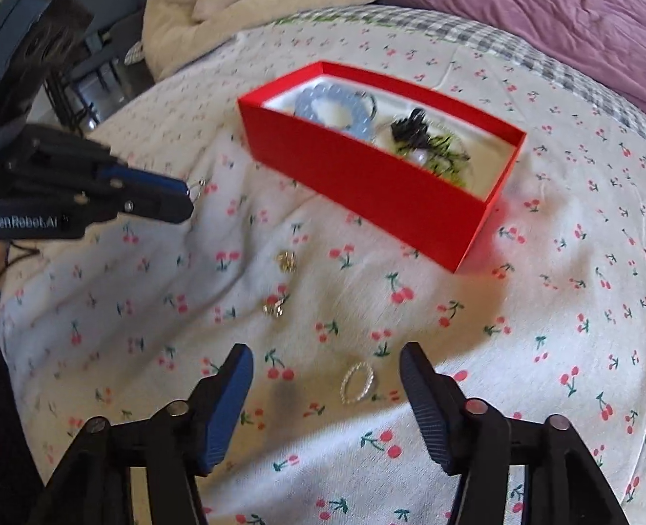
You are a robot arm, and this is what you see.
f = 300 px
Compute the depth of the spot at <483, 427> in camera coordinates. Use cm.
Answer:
I'd say 6.2 centimetres.
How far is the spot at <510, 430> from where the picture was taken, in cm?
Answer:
6.4 centimetres, roughly.
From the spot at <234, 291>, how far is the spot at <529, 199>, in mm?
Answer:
Roughly 212 millimetres.
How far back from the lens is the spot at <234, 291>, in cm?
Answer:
It's 16.7 centimetres away.
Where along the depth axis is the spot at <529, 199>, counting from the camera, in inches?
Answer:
That's 7.1 inches.
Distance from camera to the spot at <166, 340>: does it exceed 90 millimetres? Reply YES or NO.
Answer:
YES.
